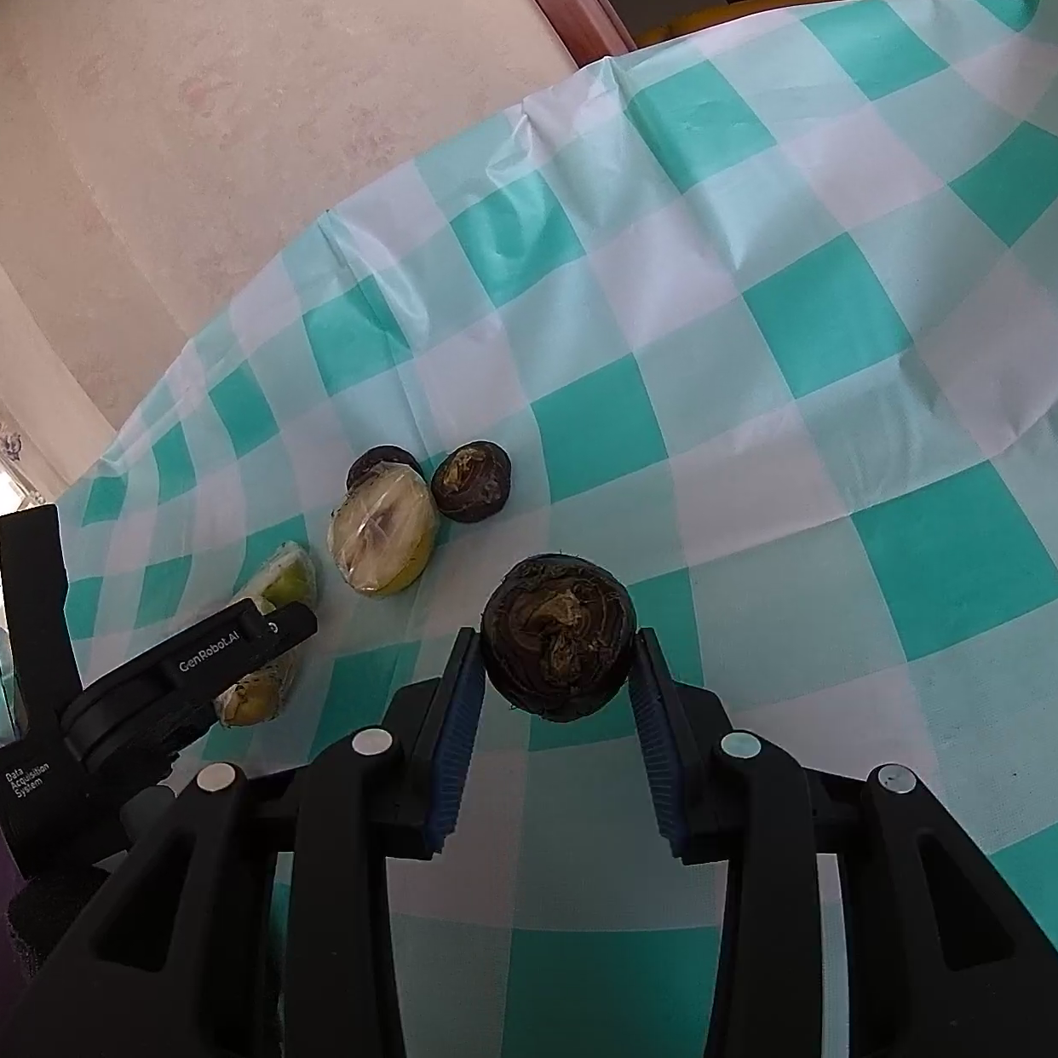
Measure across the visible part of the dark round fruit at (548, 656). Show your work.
True span: about 3.7 cm
Endpoints: (522, 709), (594, 565)
Apparent span = sqrt((594 - 522)^2 + (709 - 565)^2) = 161 px
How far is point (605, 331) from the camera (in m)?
0.237
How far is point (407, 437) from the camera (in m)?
0.283
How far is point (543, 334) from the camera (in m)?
0.250
